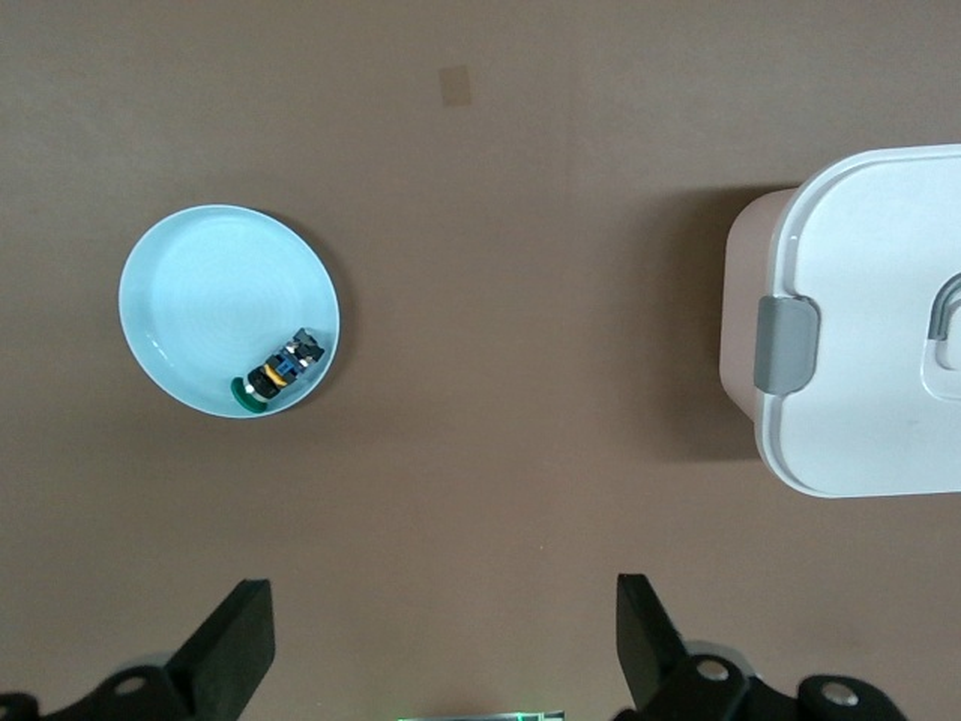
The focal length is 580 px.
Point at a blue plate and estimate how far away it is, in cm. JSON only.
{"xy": [221, 284], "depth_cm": 50.4}
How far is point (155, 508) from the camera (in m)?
0.562
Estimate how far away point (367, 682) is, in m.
0.628
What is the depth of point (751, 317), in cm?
42.2
